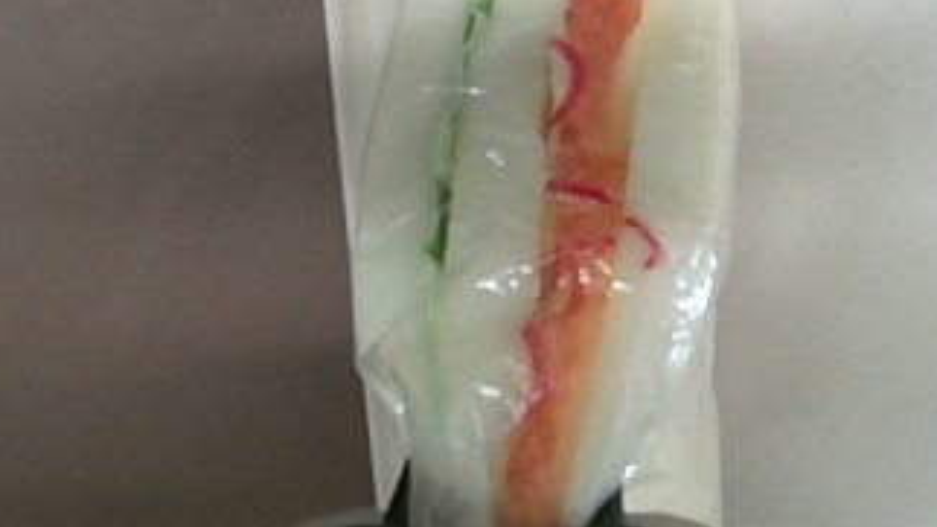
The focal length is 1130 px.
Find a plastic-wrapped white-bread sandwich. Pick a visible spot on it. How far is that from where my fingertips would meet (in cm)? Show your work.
Where the fingertips would meet: pixel (526, 464), depth: about 16.3 cm
Plastic-wrapped white-bread sandwich: pixel (554, 132), depth: about 14.9 cm
Forward = object depth - fingertip depth = 14.9 - 16.3 = -1.4 cm
Right of the fingertips: about 0.5 cm
Down from the fingertips: about -4.8 cm
Total distance = sqrt(forward^2 + right^2 + down^2) = sqrt((-1.4)^2 + 0.5^2 + (-4.8)^2) = 5.0 cm
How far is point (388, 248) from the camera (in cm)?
14.3
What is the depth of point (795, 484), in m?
0.235
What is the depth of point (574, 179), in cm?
14.4
